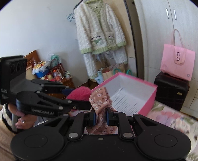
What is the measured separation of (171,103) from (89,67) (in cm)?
95.9

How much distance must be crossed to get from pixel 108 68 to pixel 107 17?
2.342 feet

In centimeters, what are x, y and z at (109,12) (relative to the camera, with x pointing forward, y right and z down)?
(78.9, 10.3, -85.6)

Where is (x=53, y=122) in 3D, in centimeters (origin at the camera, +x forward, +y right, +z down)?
(7.1, -4.2, 3.1)

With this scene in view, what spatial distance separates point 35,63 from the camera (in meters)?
1.046

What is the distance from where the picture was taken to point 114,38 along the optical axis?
969 mm

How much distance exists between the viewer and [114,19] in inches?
32.74

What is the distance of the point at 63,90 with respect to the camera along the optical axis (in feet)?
0.703

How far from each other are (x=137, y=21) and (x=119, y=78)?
97.5cm

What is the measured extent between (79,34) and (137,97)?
2.629 ft

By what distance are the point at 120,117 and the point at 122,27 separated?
1205 mm

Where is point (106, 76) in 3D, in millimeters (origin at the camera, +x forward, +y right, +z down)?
(1180, 78, -148)

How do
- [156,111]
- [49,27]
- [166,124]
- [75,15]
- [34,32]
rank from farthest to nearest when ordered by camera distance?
[49,27], [34,32], [75,15], [156,111], [166,124]

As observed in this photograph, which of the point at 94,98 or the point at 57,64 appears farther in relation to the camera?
the point at 57,64

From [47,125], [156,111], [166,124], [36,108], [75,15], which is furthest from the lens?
[75,15]

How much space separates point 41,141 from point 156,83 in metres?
0.881

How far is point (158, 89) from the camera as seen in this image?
2.410ft

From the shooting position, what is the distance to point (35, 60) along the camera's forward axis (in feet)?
3.493

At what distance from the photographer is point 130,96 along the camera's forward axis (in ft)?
1.416

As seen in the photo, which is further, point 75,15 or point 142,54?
point 142,54

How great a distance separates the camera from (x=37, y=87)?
0.143m

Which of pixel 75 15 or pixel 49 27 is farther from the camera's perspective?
pixel 49 27

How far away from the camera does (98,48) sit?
91.7cm
